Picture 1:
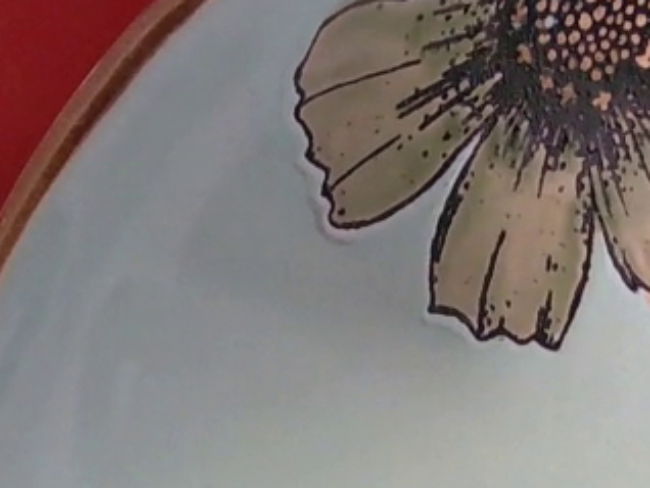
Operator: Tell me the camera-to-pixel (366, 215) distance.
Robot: 10.8 centimeters
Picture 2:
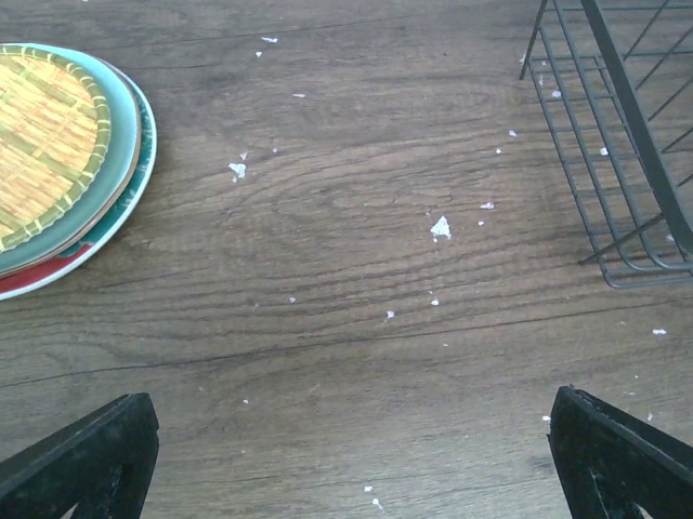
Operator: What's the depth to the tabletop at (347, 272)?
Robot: 30.4 centimeters
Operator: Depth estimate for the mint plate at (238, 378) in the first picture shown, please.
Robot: 10.2 centimeters
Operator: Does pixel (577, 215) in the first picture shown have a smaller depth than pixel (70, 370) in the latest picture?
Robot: Yes
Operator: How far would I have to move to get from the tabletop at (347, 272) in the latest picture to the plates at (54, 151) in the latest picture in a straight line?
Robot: 22.1 centimeters
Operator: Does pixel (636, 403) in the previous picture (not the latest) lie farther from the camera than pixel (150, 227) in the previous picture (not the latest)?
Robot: Yes
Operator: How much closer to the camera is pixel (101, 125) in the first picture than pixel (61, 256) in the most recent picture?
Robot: 18.3 centimeters
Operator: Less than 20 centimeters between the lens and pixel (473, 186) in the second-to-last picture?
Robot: Yes
